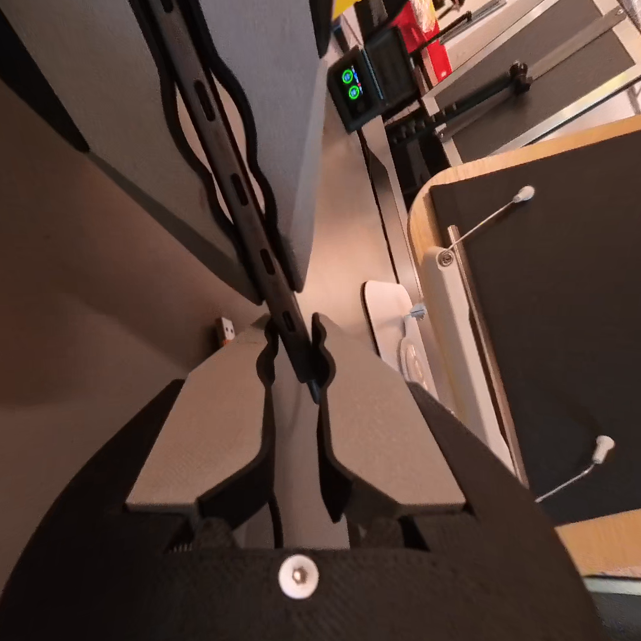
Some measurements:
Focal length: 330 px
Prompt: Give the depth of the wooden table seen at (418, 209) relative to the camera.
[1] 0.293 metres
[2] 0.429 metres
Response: 1

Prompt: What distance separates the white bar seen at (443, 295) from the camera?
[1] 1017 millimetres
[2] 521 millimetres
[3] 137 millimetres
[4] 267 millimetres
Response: 4

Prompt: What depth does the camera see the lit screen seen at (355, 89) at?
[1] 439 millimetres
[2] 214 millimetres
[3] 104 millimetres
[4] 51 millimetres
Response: 1

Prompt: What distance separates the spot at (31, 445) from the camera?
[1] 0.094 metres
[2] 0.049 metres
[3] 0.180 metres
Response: 1

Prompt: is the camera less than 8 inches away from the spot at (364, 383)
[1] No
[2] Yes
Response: 2

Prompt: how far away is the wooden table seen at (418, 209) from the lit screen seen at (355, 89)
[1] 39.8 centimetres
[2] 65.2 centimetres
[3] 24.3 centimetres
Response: 3

